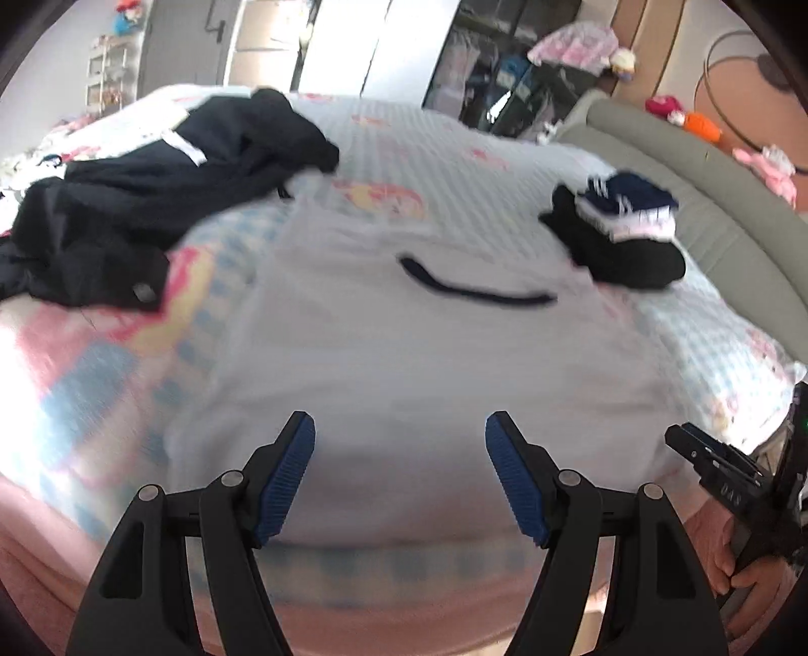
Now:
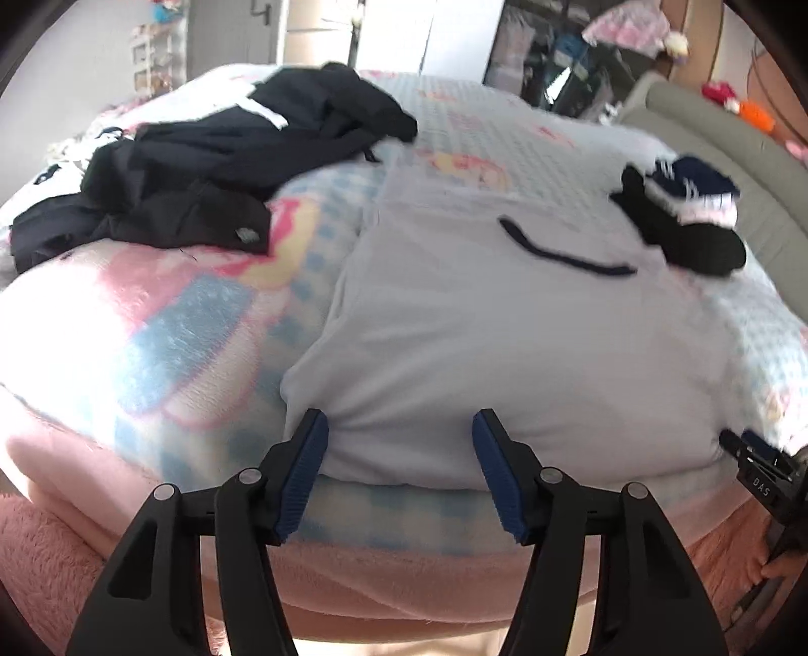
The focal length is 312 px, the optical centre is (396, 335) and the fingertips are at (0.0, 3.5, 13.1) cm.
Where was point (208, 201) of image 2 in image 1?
[111, 256]
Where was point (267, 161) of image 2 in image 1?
[177, 205]
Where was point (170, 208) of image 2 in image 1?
[80, 264]
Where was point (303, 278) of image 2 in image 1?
[190, 337]
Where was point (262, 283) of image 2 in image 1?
[146, 348]
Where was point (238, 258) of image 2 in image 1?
[130, 320]
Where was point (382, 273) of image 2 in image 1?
[269, 327]
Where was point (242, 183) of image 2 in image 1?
[152, 229]
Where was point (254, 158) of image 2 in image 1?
[166, 201]
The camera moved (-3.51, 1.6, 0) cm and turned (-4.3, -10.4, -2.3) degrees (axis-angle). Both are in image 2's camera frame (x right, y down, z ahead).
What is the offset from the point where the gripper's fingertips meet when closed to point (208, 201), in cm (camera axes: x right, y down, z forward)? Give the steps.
In image 1: (111, 256)
Lens distortion: large, but it mostly cancels out here
With the camera's turn undone = (111, 256) rotated by (4.3, 10.4, 2.3) degrees = (200, 233)
Shift in y = 233 − 201 = 32 px
Pixels from centre = 233 − 335 = -102 px
Depth = (focal length × move down − pixels from centre × move ahead) / shift = (312 × 1.6 − (-102) × 0) / 32 = (499.2 − 0) / 32 = 499.2 / 32 = 15.6 cm
Right of the camera ≈ -11.8 cm
Down from the camera ≈ -8.4 cm
Offset = (right, down, depth) − fingertips = (-11.8, -8.4, 15.6) − (0.0, 3.5, 13.1) = (-11.8, -11.9, 2.5) cm
Between the fingers? no
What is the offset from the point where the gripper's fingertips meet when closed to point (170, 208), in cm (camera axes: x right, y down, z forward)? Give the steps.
In image 1: (80, 264)
Lens distortion: large, but it mostly cancels out here
With the camera's turn undone = (80, 264) rotated by (4.3, 10.4, 2.3) degrees = (176, 241)
Shift in y = 241 − 208 = 33 px
Pixels from centre = 241 − 335 = -94 px
Depth = (focal length × move down − pixels from centre × move ahead) / shift = (312 × 1.6 − (-94) × 0) / 33 = (499.2 − 0) / 33 = 499.2 / 33 = 15.1 cm
Right of the camera ≈ -14.7 cm
Down from the camera ≈ -8.3 cm
Offset = (right, down, depth) − fingertips = (-14.7, -8.3, 15.1) − (0.0, 3.5, 13.1) = (-14.7, -11.8, 2.0) cm
Between the fingers? no
